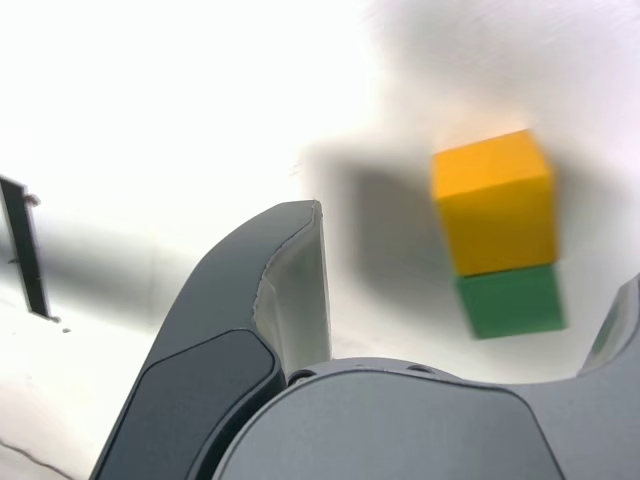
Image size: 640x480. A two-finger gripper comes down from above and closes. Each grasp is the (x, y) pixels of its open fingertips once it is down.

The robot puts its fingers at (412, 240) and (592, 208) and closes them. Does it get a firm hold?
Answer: Yes

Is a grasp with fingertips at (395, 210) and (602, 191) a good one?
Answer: Yes

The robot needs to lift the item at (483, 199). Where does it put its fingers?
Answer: [[426, 239], [572, 214]]

